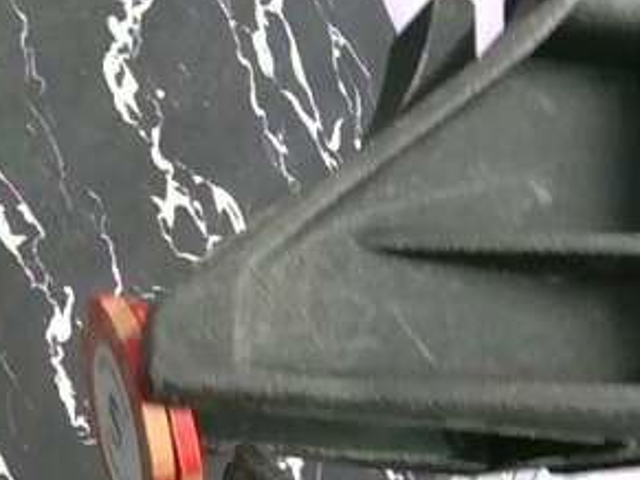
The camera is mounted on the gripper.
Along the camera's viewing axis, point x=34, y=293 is thirty-two centimetres out.
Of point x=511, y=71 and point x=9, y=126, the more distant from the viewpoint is point x=9, y=126.
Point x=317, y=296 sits thirteen centimetres from the camera.
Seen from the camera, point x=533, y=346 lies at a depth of fourteen centimetres.
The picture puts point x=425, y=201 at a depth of fourteen centimetres.
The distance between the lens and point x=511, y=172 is fifteen centimetres.
